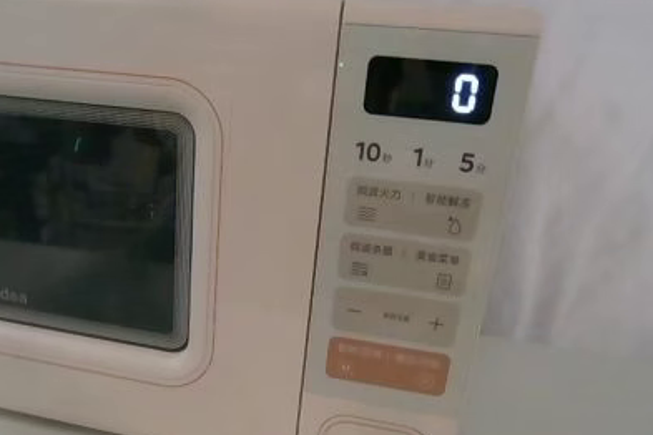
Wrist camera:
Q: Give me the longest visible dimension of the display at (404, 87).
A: I make the display at (404, 87) about 5.3 centimetres.
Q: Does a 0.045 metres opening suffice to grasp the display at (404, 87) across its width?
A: Yes.
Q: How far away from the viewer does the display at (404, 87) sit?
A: Looks like 27.2 centimetres.
